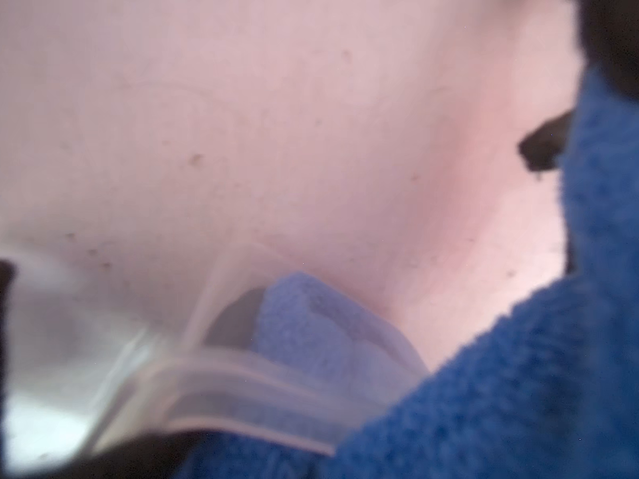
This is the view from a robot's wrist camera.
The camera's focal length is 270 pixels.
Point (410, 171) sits 8 cm from the camera.
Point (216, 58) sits 6 cm from the camera.
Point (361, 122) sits 7 cm from the camera.
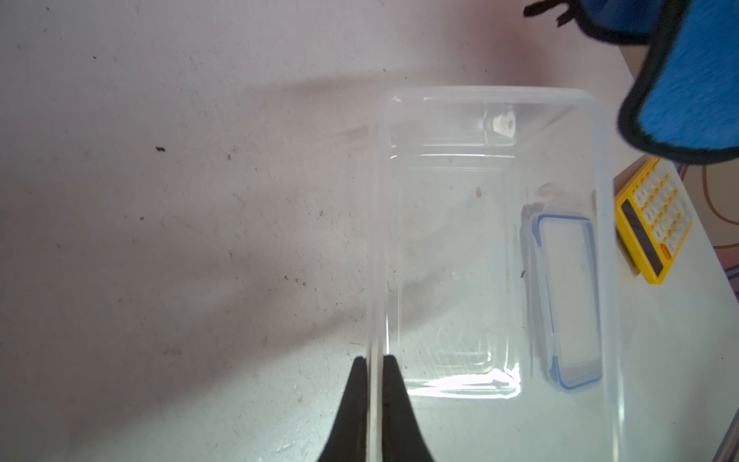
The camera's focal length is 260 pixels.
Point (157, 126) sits 15 cm from the camera.
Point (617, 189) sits 28 cm from the camera.
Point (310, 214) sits 16 cm from the camera.
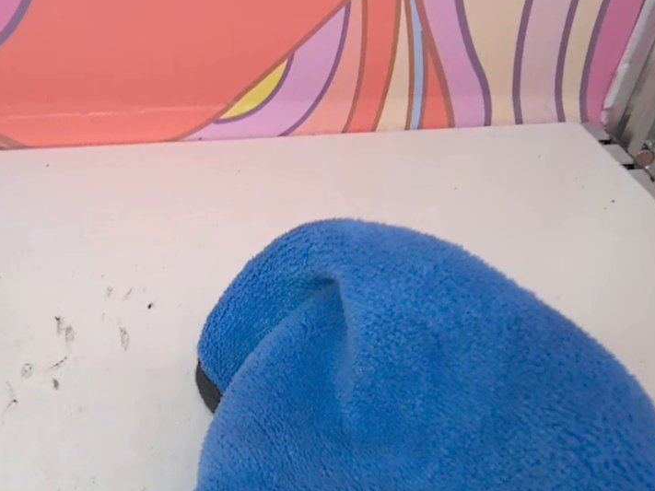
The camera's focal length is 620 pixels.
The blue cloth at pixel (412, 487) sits 16 cm from the camera.
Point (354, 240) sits 19 cm from the camera.
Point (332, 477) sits 16 cm from the camera.
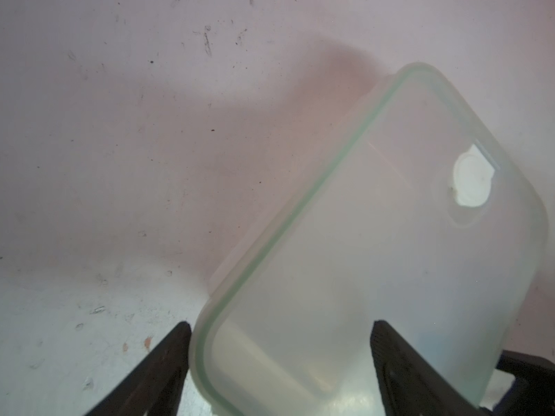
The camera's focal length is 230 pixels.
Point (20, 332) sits 13 cm from the camera.
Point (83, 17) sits 15 cm from the camera.
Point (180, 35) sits 17 cm from the camera.
